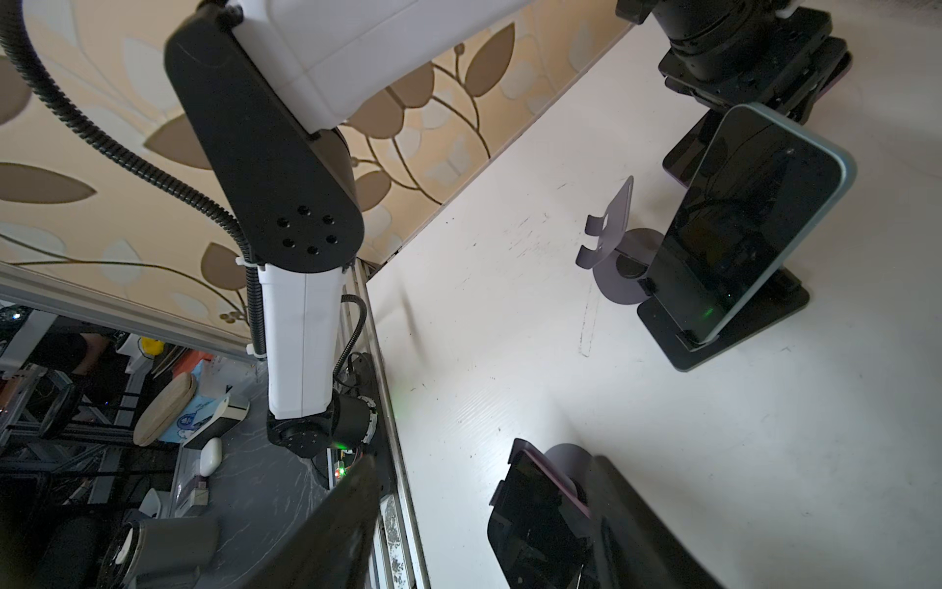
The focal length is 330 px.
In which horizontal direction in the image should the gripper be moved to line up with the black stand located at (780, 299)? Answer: right
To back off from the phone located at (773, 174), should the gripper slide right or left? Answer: left
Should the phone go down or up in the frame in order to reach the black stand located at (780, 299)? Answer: down
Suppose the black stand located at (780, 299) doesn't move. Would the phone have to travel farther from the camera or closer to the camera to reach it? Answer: farther
